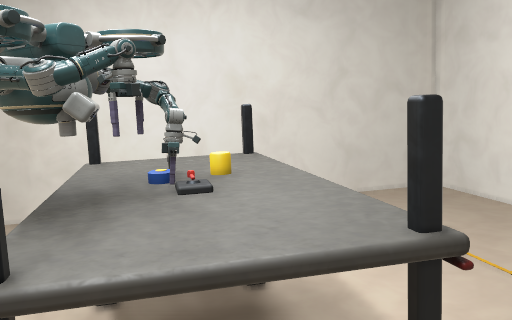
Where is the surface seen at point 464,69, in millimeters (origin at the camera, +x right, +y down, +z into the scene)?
(2296, -996, 5020)

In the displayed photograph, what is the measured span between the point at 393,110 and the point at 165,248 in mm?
4926

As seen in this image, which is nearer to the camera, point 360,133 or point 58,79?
point 58,79

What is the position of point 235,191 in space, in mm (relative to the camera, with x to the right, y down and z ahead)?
(-68, 105, 1520)

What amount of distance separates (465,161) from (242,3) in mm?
3022

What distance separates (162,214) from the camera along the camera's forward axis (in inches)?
48.65

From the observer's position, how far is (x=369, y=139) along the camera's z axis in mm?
5411

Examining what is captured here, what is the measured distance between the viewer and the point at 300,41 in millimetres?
5084

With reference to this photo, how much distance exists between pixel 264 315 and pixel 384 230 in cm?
154.1

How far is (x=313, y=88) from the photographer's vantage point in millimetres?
5179

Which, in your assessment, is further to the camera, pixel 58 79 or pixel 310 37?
pixel 310 37

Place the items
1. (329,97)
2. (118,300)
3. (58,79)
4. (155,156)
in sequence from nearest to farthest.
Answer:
(118,300) < (58,79) < (155,156) < (329,97)

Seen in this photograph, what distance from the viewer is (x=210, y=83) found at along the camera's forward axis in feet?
16.08

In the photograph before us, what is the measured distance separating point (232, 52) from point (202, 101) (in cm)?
62.1

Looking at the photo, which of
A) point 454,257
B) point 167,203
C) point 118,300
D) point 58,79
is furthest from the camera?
point 167,203

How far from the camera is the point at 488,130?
4732 mm

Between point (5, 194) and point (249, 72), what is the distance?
9.146 ft

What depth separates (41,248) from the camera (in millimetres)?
972

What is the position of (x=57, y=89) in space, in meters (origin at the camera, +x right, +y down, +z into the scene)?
(-0.508, -0.180, 1.166)

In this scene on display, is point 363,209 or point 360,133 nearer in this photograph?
point 363,209

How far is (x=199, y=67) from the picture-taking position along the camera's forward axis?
4.86 m

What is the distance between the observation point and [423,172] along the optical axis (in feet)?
3.10

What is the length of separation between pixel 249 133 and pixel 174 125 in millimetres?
1089
